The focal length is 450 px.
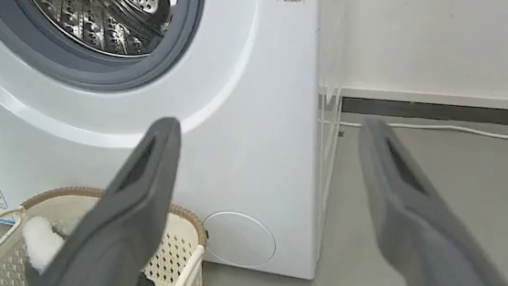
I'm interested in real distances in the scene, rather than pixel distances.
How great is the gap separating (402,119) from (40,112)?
2.538ft

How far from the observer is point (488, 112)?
3.280 feet

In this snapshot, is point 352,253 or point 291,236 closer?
point 291,236

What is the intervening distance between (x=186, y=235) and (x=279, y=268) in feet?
0.489

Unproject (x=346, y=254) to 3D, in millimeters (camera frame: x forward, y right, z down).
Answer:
(751, 152, 182)

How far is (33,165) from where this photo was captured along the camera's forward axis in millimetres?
694

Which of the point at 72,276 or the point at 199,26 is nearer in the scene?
the point at 72,276

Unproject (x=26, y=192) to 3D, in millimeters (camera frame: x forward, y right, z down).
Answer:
(735, -370, 79)

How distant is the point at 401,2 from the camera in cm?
91.6

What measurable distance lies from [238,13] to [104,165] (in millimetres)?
312

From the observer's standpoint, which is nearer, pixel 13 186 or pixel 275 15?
pixel 275 15

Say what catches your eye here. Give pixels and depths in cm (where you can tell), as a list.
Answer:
- white washing machine [279, 55]: 48.0 cm
- cream basket [186, 265]

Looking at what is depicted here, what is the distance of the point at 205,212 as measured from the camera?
650 mm

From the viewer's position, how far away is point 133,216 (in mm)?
83

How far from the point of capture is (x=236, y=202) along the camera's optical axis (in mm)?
621

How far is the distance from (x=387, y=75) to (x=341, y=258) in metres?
0.464

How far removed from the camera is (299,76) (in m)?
0.487

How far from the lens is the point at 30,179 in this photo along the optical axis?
0.716m
